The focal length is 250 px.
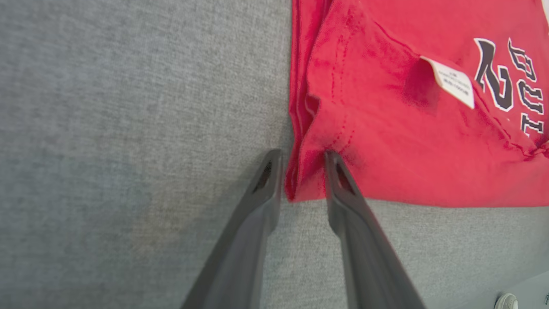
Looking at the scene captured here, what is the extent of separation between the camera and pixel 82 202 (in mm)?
81

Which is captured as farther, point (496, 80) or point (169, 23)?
point (496, 80)

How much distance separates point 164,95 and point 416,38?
147 millimetres

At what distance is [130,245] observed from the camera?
8.8 centimetres

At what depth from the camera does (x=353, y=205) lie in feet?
0.248

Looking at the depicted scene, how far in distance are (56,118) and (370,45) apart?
0.132m

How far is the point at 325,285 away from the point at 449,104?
0.435 feet

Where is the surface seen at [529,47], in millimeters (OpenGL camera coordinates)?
(261, 110, -224)

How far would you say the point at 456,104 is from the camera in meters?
0.151

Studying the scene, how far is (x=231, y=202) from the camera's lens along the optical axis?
0.100m

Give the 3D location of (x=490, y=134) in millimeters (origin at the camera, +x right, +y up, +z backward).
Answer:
(164, 15, -176)

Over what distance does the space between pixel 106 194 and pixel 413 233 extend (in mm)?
159

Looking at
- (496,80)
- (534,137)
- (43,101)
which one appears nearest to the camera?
(43,101)

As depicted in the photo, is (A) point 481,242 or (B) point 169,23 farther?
(A) point 481,242

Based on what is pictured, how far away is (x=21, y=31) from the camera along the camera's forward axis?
7.1 cm

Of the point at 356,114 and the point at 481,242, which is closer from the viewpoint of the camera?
the point at 356,114

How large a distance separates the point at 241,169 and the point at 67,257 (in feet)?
0.199

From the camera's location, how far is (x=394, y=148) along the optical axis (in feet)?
0.438

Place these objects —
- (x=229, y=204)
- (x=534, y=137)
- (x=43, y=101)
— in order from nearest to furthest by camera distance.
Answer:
(x=43, y=101), (x=229, y=204), (x=534, y=137)

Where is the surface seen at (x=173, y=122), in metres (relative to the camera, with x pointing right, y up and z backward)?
(-0.035, 0.011, -0.089)

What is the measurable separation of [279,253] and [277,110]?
6.2 cm

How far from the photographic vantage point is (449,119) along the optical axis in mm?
153

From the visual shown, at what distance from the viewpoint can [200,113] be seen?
0.093 metres
